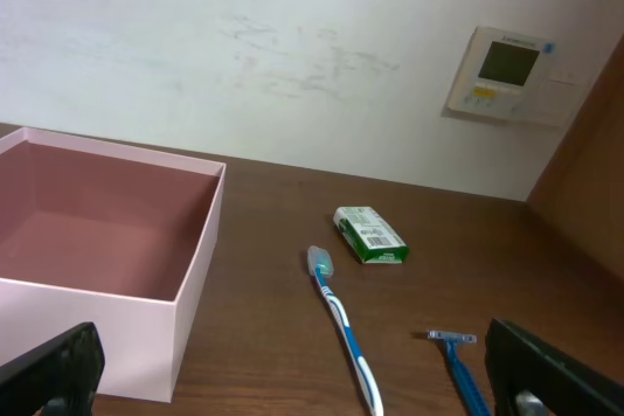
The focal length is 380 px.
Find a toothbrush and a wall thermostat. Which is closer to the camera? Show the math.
Toothbrush: at (319, 260), depth: about 39.6 cm
Wall thermostat: at (504, 69), depth: about 58.2 cm
Comparison: 39.6 < 58.2
Closer: toothbrush
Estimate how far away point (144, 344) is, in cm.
22.1
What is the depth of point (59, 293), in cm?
20.5
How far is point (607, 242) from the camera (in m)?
0.566
